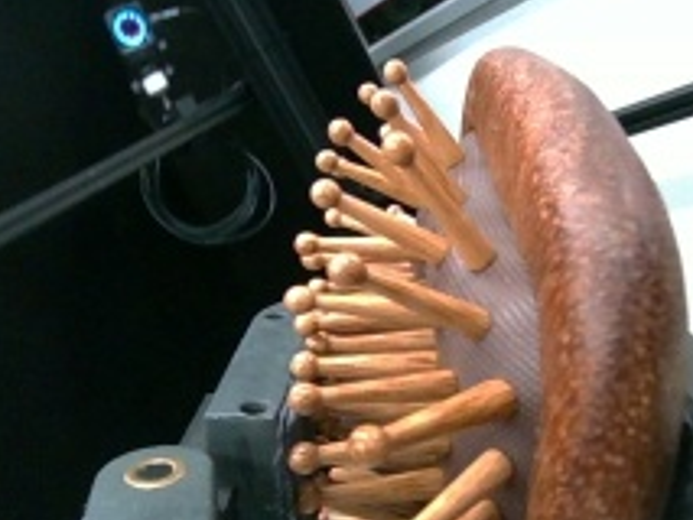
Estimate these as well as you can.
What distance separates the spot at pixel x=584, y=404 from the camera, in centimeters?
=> about 6.6 cm
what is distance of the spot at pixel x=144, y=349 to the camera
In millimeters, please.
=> about 1353 mm
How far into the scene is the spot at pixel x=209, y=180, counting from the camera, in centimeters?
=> about 148.8 cm
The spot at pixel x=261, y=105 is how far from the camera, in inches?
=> about 58.7 in
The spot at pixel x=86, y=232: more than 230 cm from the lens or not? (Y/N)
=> N
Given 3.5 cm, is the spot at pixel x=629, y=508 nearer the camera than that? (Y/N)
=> N
